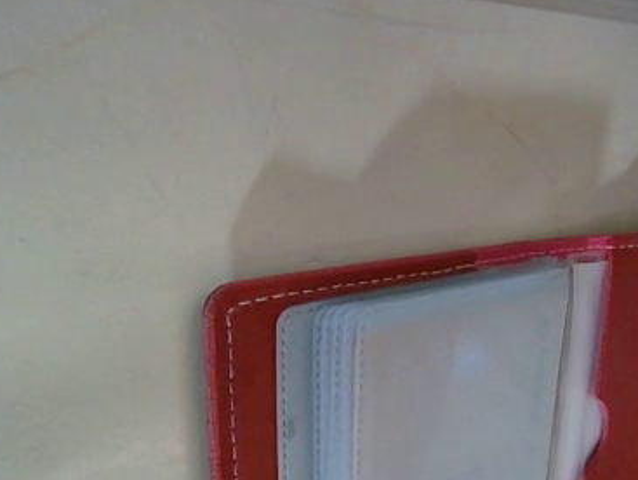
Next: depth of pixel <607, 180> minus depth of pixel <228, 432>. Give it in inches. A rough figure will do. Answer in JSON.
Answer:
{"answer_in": 2}
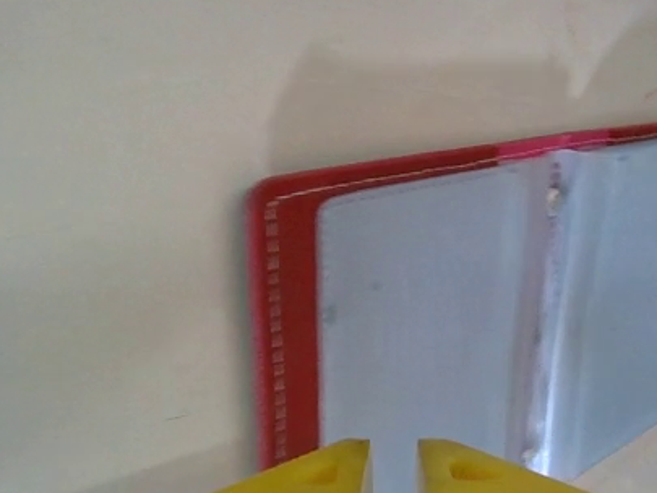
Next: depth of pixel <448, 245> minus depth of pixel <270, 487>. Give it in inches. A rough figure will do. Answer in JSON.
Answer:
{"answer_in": 2}
